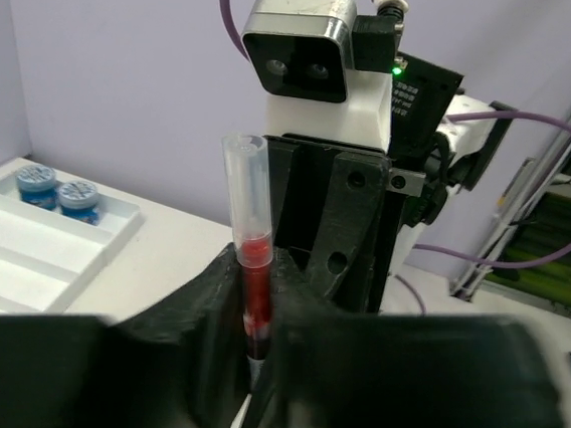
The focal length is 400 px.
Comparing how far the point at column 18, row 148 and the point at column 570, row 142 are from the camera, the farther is the point at column 18, row 148.
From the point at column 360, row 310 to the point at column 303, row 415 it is fourteen centimetres.
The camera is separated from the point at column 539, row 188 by sixty-six centimetres.
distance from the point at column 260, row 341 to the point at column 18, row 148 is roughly ninety-four centimetres
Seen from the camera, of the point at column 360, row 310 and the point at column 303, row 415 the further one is the point at column 360, row 310.
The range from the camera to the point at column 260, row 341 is fourteen centimetres.
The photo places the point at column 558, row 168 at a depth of sixty-four centimetres.
